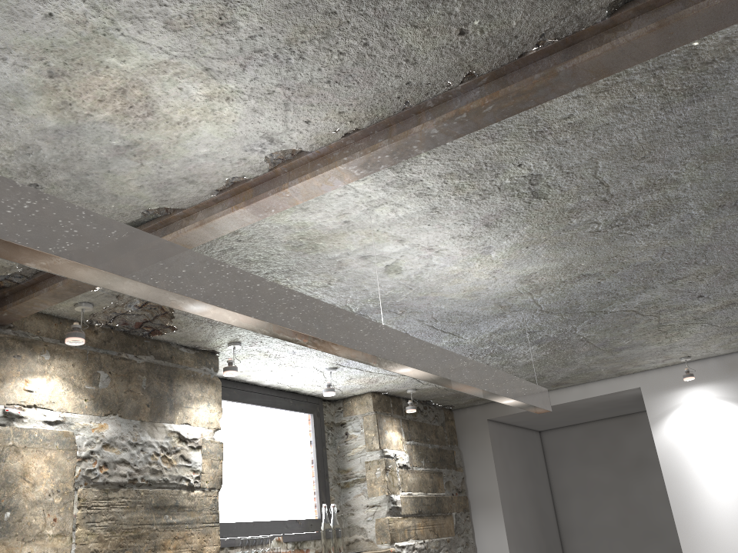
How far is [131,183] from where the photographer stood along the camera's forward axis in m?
1.97

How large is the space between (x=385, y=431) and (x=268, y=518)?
1095mm

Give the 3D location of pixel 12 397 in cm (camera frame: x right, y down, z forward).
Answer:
(-138, 47, 264)

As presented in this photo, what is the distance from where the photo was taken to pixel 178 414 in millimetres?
3330

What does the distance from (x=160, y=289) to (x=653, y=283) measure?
2.67 meters

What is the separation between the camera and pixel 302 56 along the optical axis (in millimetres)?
1544

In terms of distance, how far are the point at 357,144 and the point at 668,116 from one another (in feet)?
2.91

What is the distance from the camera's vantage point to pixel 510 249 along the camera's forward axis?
2.74m

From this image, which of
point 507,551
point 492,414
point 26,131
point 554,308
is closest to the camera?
point 26,131

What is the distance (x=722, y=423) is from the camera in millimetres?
4964

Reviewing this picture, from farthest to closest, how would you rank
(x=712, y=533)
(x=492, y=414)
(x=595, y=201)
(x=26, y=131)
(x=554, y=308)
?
(x=492, y=414)
(x=712, y=533)
(x=554, y=308)
(x=595, y=201)
(x=26, y=131)

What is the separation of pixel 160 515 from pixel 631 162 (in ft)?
8.06

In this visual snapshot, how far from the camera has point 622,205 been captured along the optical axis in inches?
97.2

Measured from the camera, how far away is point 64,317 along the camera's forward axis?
293cm

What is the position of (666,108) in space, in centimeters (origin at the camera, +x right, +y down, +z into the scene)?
(82, -47, 190)

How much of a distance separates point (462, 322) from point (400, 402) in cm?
183

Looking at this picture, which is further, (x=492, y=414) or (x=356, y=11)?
(x=492, y=414)

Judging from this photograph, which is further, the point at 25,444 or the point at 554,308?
the point at 554,308

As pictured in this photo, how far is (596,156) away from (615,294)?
4.95 ft

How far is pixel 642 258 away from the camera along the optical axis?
299 centimetres

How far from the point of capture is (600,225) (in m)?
2.62

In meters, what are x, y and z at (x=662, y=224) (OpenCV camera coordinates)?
(1.14, -0.20, 2.67)

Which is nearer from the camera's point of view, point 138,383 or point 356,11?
point 356,11
